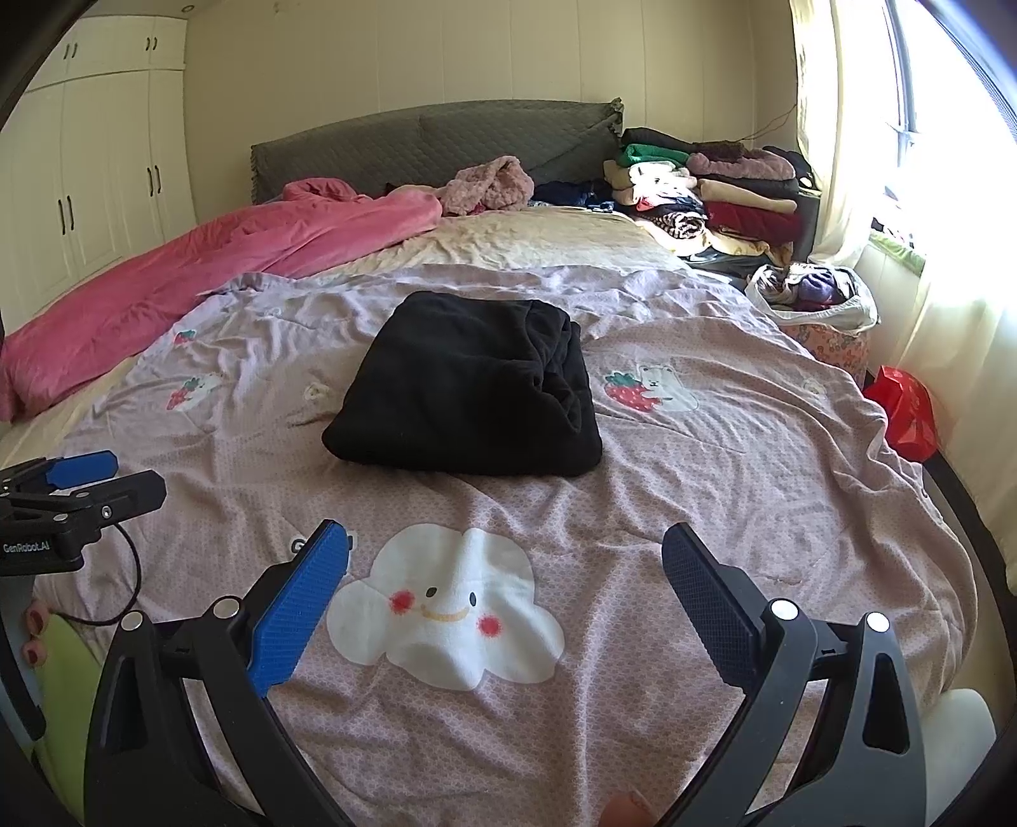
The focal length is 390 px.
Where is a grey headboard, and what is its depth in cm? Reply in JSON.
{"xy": [559, 138], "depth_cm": 165.3}
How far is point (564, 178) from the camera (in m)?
1.75
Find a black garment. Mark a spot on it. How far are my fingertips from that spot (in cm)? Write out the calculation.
Where the fingertips would meet: at (509, 525), depth ≈ 12.9 cm
Black garment: at (461, 386), depth ≈ 28.8 cm
Ahead = object depth - fingertip depth = 28.8 - 12.9 = 15.9 cm
Right of the fingertips ≈ -3.4 cm
Down from the fingertips ≈ -6.0 cm
Straight-line distance = √(ahead² + right² + down²) = √(15.9² + (-3.4)² + (-6.0)²) = 17.3 cm
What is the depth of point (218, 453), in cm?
29.2
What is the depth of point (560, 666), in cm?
16.9
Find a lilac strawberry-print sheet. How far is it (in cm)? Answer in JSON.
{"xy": [506, 658], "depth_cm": 17.8}
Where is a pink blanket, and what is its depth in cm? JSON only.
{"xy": [323, 225], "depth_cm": 91.7}
